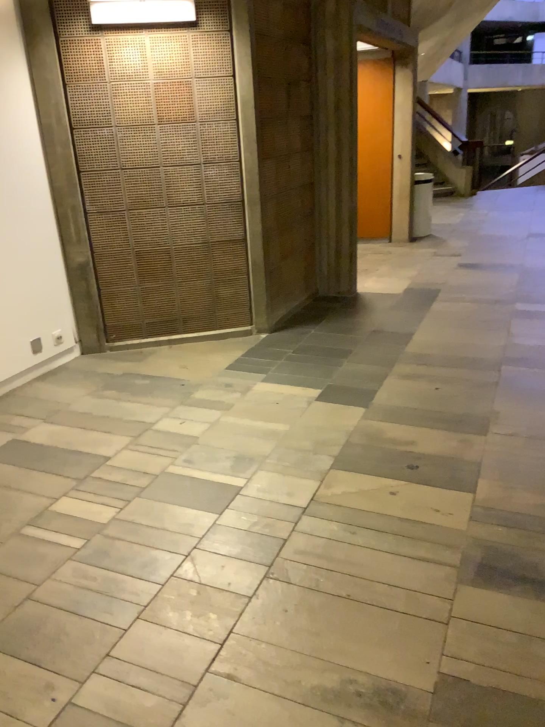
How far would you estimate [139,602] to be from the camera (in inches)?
76.5

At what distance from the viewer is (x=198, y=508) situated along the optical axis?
7.94 feet

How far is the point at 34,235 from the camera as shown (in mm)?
3652

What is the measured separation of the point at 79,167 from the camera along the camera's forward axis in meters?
3.79

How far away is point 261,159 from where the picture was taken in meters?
4.34

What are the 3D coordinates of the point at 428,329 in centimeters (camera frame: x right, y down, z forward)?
(112, -19, 431)

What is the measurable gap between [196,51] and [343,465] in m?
2.69

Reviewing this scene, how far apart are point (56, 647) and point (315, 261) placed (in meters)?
3.71

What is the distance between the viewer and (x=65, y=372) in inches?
153

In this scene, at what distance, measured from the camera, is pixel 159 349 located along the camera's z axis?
4.18 meters

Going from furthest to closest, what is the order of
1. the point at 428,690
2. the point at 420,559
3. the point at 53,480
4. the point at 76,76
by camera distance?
the point at 76,76 > the point at 53,480 > the point at 420,559 > the point at 428,690

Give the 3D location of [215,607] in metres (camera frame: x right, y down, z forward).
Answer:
(-0.18, 0.80, 1.91)

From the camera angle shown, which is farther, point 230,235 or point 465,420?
point 230,235

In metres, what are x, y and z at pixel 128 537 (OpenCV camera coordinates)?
(-0.54, 0.68, 2.26)

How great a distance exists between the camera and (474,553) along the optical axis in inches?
81.7

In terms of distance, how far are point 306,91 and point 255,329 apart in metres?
1.83

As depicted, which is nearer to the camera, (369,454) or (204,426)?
(369,454)

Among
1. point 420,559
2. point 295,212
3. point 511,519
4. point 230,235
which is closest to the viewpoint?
point 420,559

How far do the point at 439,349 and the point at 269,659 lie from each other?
2628 mm

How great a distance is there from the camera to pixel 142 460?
110 inches

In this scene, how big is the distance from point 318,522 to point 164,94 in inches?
111

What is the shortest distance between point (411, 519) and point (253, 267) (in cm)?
242

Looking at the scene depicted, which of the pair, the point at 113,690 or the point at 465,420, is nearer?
the point at 113,690
